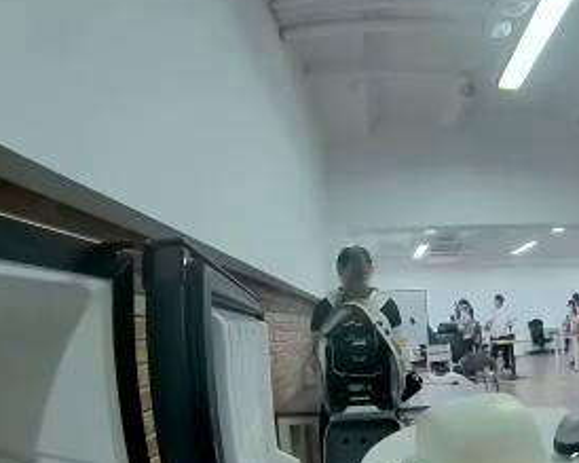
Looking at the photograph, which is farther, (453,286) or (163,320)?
(453,286)

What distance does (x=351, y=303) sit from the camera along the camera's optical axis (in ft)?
3.915

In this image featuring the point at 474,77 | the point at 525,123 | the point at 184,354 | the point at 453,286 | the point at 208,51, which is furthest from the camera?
the point at 453,286

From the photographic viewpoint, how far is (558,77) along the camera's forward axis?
7.164ft

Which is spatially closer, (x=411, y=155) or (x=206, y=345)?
(x=206, y=345)

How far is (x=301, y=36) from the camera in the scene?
1847 mm

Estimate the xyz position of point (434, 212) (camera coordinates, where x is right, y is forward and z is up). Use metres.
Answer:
(1.362, 2.919, 0.234)

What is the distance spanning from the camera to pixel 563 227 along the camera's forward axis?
2566 millimetres

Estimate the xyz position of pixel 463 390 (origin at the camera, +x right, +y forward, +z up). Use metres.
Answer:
(1.000, 1.522, -0.918)

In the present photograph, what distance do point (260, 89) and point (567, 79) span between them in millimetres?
2703

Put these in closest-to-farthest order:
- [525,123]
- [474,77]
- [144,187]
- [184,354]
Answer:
[184,354]
[144,187]
[474,77]
[525,123]

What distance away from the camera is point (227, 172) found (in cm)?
110.5

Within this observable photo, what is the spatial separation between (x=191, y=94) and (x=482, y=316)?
4.574 m

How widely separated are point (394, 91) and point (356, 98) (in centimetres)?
37.2

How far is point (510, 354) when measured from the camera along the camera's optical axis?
341.9cm

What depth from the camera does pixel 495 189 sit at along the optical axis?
2.791m

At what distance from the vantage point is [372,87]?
270.9 centimetres

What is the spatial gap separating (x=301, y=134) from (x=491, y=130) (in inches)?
80.49

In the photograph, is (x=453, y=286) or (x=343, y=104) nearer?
(x=343, y=104)

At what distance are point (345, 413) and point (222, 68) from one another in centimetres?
128.9

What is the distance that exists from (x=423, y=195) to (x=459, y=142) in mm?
681

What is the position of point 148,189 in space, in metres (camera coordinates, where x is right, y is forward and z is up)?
(-0.292, 0.702, 0.094)

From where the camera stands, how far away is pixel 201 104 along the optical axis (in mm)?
955
